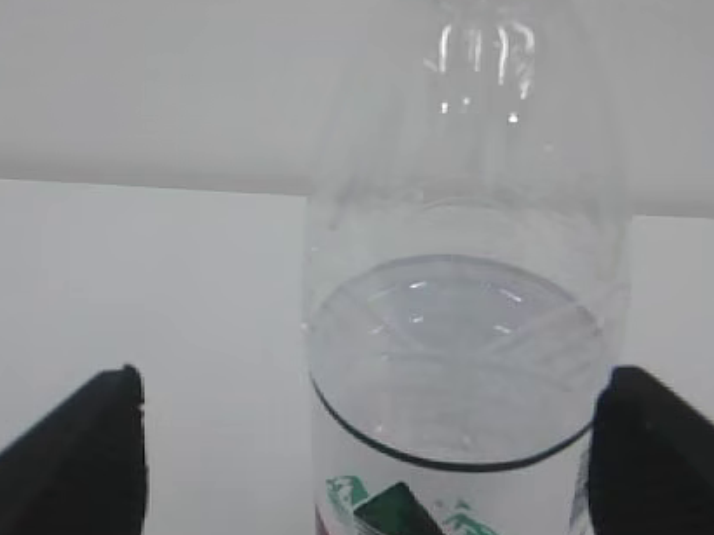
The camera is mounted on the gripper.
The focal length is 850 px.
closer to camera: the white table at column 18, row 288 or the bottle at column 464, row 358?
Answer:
Comparing the white table at column 18, row 288 with the bottle at column 464, row 358, the nearer to the camera is the bottle.
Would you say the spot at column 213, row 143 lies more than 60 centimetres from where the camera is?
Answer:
no
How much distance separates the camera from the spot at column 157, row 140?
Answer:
From where the picture was taken, the spot at column 157, row 140 is about 46.2 centimetres away.
